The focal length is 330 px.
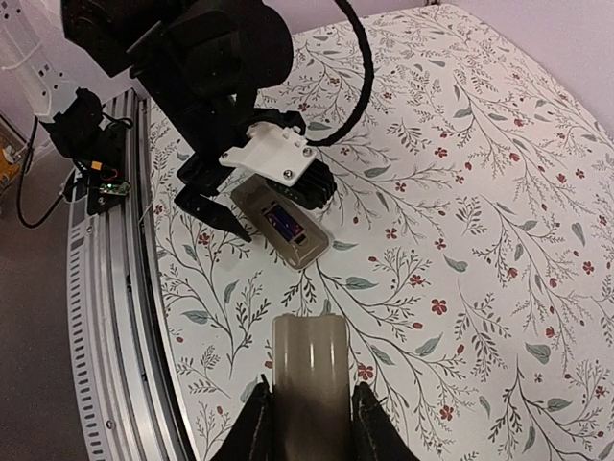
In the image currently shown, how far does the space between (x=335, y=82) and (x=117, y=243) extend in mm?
402

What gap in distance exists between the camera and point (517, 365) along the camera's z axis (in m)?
0.255

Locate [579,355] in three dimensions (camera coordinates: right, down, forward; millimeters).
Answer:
(285, 133, 242)

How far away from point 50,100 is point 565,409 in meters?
0.683

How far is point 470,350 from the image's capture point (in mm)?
273

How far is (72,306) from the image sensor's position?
0.355m

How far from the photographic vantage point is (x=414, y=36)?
52.3cm

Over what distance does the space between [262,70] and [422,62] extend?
409mm

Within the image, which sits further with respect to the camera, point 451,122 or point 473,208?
point 451,122

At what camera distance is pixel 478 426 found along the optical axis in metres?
0.237

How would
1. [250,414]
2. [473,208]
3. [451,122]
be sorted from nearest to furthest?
[250,414], [473,208], [451,122]

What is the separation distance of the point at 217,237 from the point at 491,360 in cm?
32.6

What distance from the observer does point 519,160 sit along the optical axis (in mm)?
364

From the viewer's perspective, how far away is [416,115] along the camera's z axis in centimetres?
42.2

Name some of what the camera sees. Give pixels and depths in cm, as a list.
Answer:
- metal rail (110,317): 34.2 cm

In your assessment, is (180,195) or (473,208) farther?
(473,208)

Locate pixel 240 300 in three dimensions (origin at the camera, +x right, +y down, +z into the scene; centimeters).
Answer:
(-7.1, 7.5, 33.3)

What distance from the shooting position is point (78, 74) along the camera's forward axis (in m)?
0.508
